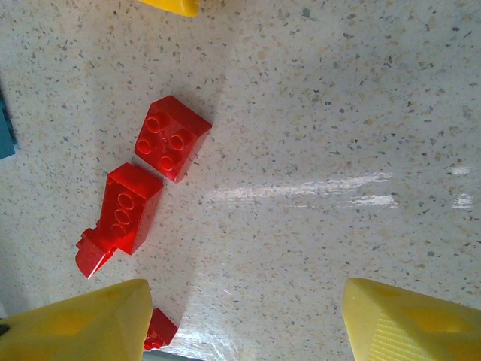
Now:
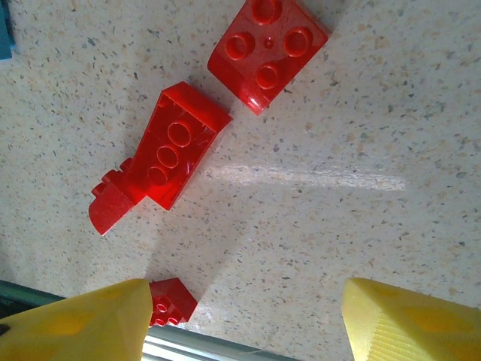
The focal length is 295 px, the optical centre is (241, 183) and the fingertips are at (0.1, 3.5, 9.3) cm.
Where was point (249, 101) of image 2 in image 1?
[167, 175]
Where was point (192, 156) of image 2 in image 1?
[137, 215]
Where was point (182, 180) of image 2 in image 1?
[134, 233]
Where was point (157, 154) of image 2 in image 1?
[115, 215]
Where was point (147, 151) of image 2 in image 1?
[108, 214]
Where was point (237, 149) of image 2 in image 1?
[175, 204]
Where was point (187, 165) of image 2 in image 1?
[136, 221]
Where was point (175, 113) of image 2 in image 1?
[120, 187]
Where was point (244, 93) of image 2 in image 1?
[161, 171]
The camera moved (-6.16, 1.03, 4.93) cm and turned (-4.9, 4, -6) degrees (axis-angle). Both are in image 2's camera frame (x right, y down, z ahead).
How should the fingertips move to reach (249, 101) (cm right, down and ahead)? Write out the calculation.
In image 1: (167, 175)
Lens distortion: small
Corrected for the turn = (167, 175) rotated by (4.9, -4, 6) degrees = (147, 140)
Disparity in x = 147 − 249 = -102 px
Pixels from centre = 147 − 241 = -94 px
Depth = (focal length × move right − pixels from centre × move ahead) ÷ disparity = (295 × (-6.16) − (-94) × 4.93) ÷ (-102) = (-1817.2 − (-463.42)) ÷ (-102) = -1353.78 ÷ (-102) = 13.3 cm
Right of the camera = (x − centre x) × depth ÷ focal length = (249 − 241) × 13.3 ÷ 295 = 0.4 cm
Down from the camera = (y − centre y) × depth ÷ focal length = (101 − 183) × 13.3 ÷ 295 = -3.7 cm
Offset = (right, down, depth) − fingertips = (0.4, -3.7, 13.3) − (0.1, 3.5, 9.3) = (0.3, -7.2, 4.0) cm
If I closed now, would that point be between the fingertips? no
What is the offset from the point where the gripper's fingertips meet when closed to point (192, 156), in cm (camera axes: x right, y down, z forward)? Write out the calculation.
In image 1: (137, 215)
Lens distortion: small
Corrected for the turn = (137, 215) rotated by (4.9, -4, 6) degrees = (112, 178)
Disparity in x = 112 − 192 = -80 px
Pixels from centre = 112 − 241 = -129 px
Depth = (focal length × move right − pixels from centre × move ahead) ÷ disparity = (295 × (-6.16) − (-129) × 4.93) ÷ (-80) = (-1817.2 − (-635.97)) ÷ (-80) = -1181.23 ÷ (-80) = 14.8 cm
Right of the camera = (x − centre x) × depth ÷ focal length = (192 − 241) × 14.8 ÷ 295 = -2.5 cm
Down from the camera = (y − centre y) × depth ÷ focal length = (156 − 183) × 14.8 ÷ 295 = -1.4 cm
Offset = (right, down, depth) − fingertips = (-2.5, -1.4, 14.8) − (0.1, 3.5, 9.3) = (-2.6, -4.9, 5.5) cm
If I closed now, would that point be between the fingertips? no
